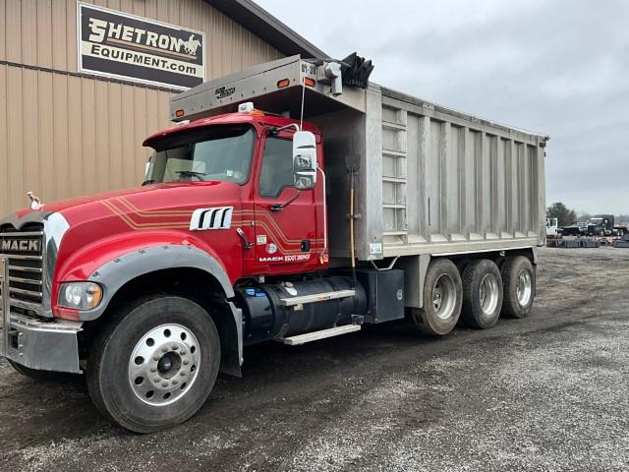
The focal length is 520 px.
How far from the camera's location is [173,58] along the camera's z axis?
9867 mm

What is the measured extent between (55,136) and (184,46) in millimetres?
3039

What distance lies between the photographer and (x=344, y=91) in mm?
5707

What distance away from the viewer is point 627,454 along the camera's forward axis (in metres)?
3.58

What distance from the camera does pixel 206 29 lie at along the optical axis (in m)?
10.3

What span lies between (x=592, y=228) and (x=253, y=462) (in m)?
57.2

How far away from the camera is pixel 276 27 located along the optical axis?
34.7ft

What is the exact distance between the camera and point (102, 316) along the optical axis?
3953mm

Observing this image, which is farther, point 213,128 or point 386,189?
point 386,189

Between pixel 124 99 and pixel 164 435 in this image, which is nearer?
pixel 164 435

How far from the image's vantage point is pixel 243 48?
10.8 m

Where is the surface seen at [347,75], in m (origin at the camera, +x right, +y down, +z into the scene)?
(0.36, -1.75, 5.68)

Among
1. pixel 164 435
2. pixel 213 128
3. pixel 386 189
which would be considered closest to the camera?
pixel 164 435

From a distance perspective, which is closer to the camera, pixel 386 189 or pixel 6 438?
pixel 6 438

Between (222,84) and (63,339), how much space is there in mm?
3605

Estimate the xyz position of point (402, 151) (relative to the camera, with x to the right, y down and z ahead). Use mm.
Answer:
(1121, -1071, 6652)

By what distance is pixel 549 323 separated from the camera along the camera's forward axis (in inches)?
341

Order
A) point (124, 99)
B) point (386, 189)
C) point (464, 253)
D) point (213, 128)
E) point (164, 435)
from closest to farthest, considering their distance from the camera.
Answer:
1. point (164, 435)
2. point (213, 128)
3. point (386, 189)
4. point (464, 253)
5. point (124, 99)

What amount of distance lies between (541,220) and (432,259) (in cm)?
350

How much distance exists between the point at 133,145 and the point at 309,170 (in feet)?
18.7

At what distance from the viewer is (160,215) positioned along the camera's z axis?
428 cm

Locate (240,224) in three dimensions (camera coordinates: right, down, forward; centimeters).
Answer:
(-68, -10, 479)

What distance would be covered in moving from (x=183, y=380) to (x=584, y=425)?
3.18 metres
